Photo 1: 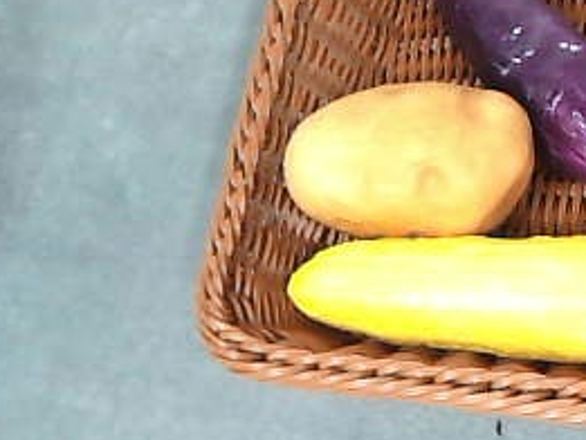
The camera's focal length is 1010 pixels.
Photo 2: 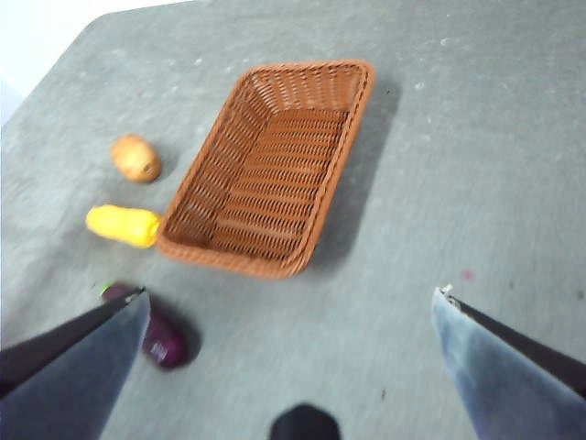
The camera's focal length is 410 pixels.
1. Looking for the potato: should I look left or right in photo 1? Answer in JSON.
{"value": "right"}
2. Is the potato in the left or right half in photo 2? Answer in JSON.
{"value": "left"}
